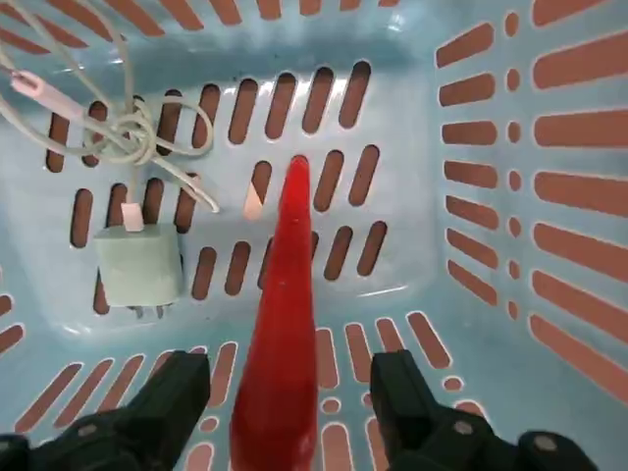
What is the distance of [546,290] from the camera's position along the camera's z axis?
0.472 ft

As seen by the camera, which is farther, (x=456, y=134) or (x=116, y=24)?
(x=456, y=134)

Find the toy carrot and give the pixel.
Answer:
(282,333)

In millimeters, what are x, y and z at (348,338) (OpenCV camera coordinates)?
(19, 58, 222)

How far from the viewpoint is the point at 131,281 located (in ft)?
0.707

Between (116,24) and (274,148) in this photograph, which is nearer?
(116,24)

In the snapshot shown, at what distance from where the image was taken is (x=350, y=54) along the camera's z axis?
21.5 centimetres

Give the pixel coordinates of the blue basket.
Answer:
(549,196)

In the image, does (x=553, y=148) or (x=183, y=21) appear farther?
(x=183, y=21)

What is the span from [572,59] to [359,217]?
0.463 feet

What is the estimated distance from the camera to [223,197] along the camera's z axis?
0.233 m

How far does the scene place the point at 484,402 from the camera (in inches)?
6.28

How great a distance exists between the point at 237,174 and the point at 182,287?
7.8 cm

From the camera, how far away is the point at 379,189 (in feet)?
0.772

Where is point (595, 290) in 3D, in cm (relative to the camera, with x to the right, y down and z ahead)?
(8.9, 1.6, 12.0)

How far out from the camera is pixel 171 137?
223 millimetres

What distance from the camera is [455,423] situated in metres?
0.093

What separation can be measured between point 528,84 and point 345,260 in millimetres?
143

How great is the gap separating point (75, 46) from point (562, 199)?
22.5cm
